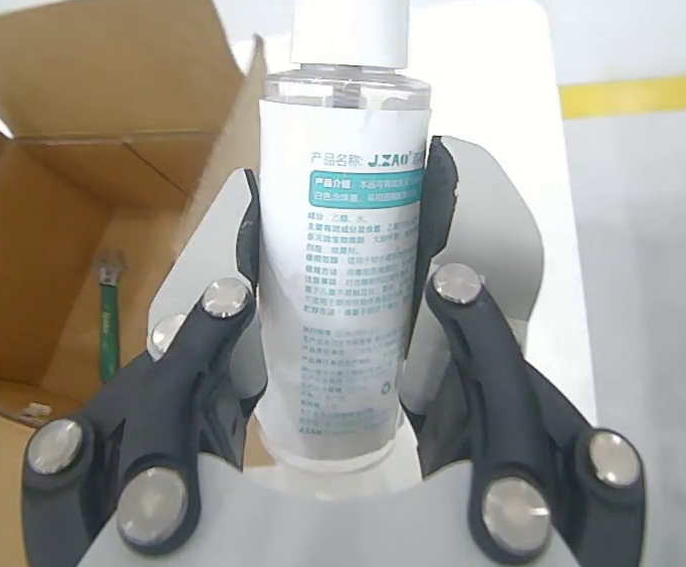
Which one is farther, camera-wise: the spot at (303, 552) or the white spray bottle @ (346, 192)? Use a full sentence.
When the spot at (303, 552) and the white spray bottle @ (346, 192) are compared by camera distance, the farther is the white spray bottle @ (346, 192).
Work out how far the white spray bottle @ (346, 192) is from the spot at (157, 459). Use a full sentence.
The spot at (157, 459) lies at a distance from the white spray bottle @ (346, 192) of about 5.9 cm.
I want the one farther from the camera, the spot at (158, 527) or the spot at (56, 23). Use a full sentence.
Of the pair the spot at (158, 527) and the spot at (56, 23), the one farther out is the spot at (56, 23).
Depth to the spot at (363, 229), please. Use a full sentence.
The spot at (363, 229) is at a depth of 10.7 cm.
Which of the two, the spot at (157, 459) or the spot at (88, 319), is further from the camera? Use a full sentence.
Between the spot at (157, 459) and the spot at (88, 319), the one lying at greater depth is the spot at (88, 319).
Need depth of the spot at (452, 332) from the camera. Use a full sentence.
The range from the camera to the spot at (452, 332) is 8.5 cm.
